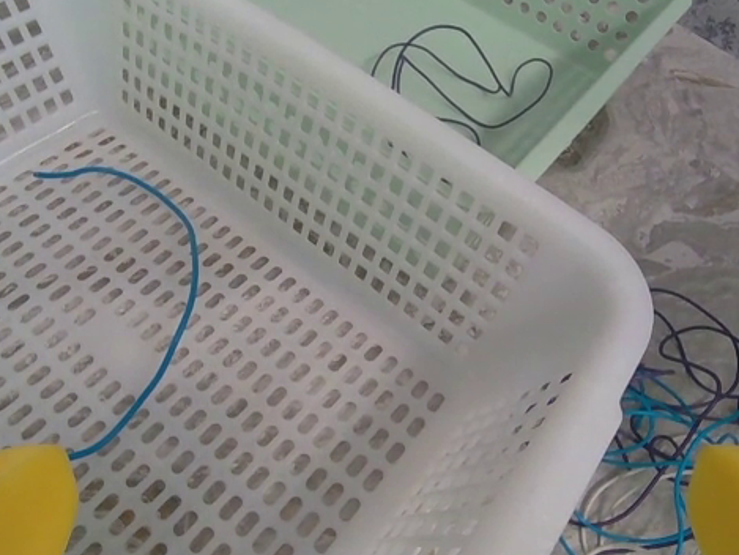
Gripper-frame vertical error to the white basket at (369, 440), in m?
down by 0.125 meters
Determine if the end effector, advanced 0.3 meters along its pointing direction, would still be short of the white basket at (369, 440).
no
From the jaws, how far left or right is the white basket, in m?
left by 0.004 meters
